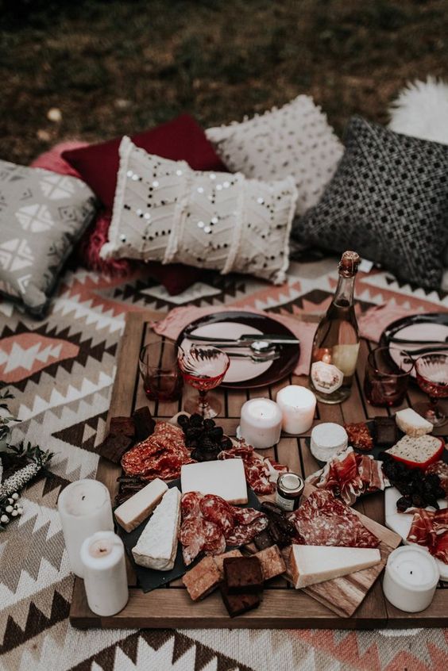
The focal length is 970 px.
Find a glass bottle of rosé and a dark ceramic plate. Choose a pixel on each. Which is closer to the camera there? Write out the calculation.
Glass bottle of rosé: at (337, 339), depth ~ 194.3 cm
Dark ceramic plate: at (179, 569), depth ~ 165.6 cm
Compare the depths: 165.6 < 194.3
Answer: dark ceramic plate
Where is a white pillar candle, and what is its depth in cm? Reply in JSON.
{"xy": [83, 516], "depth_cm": 159.1}
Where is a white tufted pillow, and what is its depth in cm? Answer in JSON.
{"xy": [199, 216], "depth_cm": 237.0}
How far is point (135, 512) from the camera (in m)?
1.690
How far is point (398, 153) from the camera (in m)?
2.499
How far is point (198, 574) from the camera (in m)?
1.635
